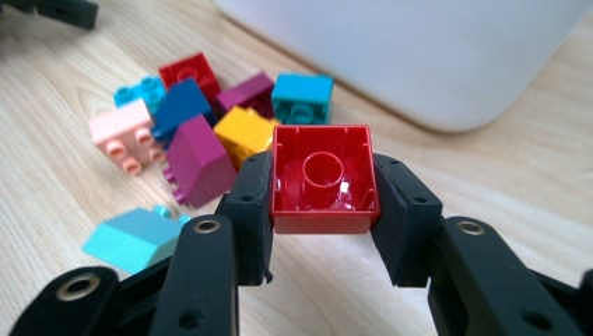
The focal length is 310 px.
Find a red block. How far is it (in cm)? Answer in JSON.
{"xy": [330, 164], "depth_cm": 9.8}
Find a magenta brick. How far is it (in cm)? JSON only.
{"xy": [200, 171], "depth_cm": 14.6}
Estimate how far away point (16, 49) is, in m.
0.26
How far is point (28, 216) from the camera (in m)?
0.17
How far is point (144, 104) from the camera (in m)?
0.17
